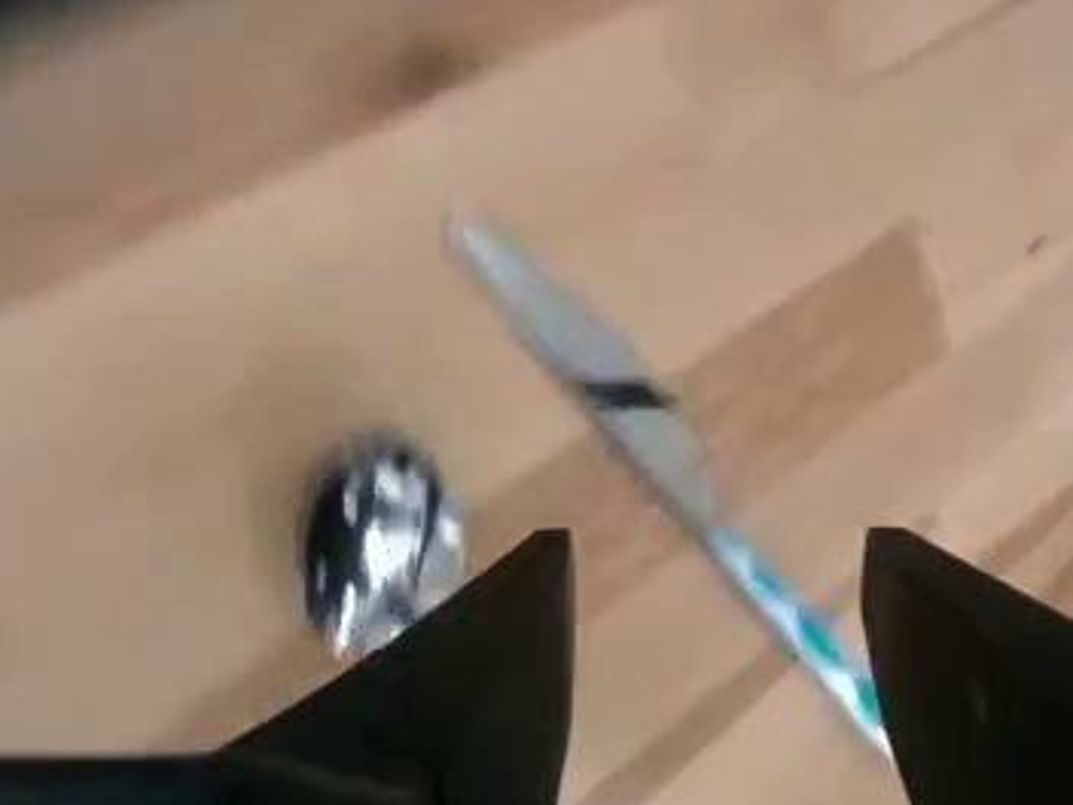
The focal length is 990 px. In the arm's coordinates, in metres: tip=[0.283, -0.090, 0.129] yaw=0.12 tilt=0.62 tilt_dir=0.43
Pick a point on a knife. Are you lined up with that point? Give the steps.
Knife: at (650, 440)
Where the gripper would land if lowered straight down: (335, 399)
Error right in the image ≈ 0.084 m
Error up in the image ≈ -0.019 m
Image right, in the arm's axes = (cos(yaw), sin(yaw)) = (cos(0.12), sin(0.12)) = (0.993, 0.120)
Image up, in the arm's axes = (-sin(yaw), cos(yaw)) = (-0.120, 0.993)
Move = error right * image right + error up * image up = 0.084 * (0.993, 0.120) + (-0.019) * (-0.120, 0.993) = (0.086, -0.009) m
New position = tip + move = (0.283, -0.090) + (0.086, -0.009) = (0.369, -0.099) m
Distance to move = sqrt(0.086^2 + (-0.009)^2) = 0.086 m
Lined up (within 0.02 m)? 0.086 >= 0.02, so no
